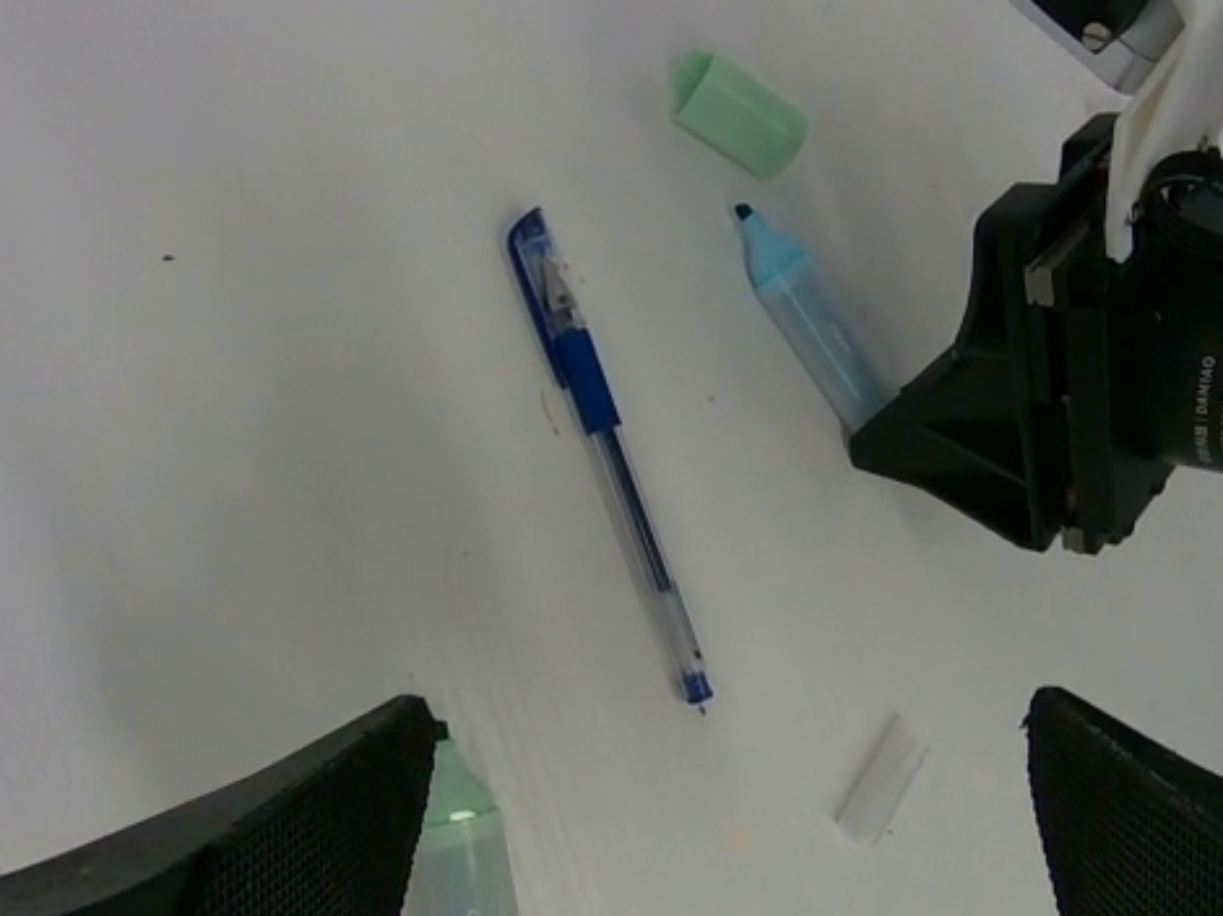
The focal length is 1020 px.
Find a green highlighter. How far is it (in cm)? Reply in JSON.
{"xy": [722, 102], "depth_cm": 31.6}
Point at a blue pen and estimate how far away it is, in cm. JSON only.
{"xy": [542, 271], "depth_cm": 29.0}
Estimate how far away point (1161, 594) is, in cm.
42.9
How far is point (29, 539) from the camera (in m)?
0.222
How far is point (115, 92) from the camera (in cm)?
24.0
